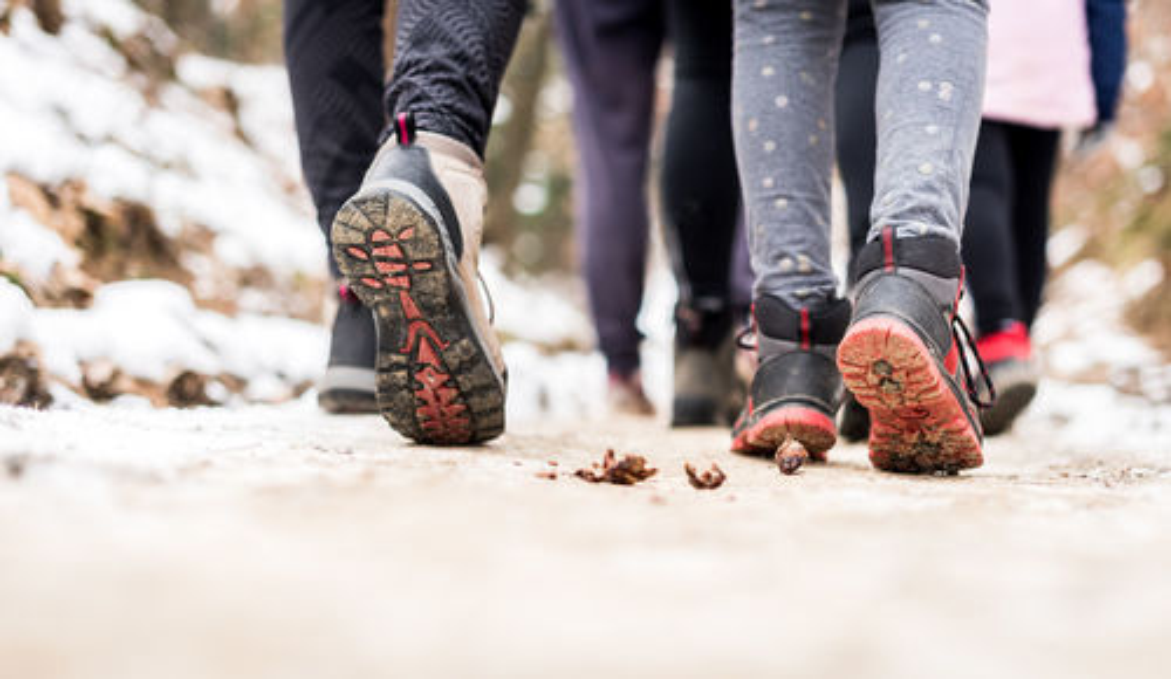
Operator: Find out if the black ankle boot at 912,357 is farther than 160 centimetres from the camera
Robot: No
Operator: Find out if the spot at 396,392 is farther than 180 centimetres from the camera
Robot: No
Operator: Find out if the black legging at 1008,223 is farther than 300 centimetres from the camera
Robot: No
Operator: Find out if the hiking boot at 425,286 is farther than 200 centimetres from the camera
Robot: No
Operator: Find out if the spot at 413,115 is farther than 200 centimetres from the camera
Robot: No
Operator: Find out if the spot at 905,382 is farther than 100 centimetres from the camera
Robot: No
